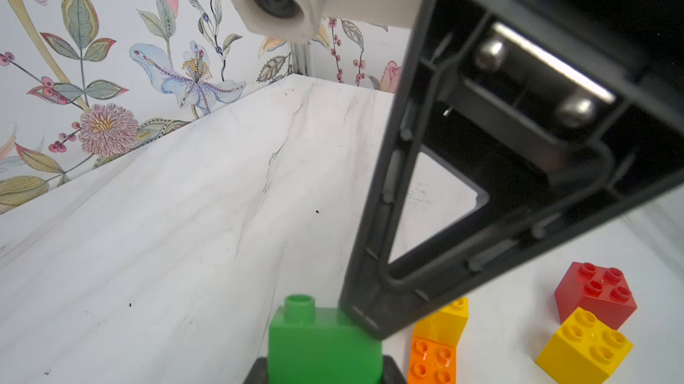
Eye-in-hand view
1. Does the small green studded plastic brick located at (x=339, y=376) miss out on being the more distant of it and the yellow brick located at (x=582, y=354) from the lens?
Yes
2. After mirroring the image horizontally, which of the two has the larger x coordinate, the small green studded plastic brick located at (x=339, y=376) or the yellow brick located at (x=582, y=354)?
The small green studded plastic brick
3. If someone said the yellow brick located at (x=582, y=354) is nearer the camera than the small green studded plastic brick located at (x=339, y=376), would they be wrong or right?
Wrong
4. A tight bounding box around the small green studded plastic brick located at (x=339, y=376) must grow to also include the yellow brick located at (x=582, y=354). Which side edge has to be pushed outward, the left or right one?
Right
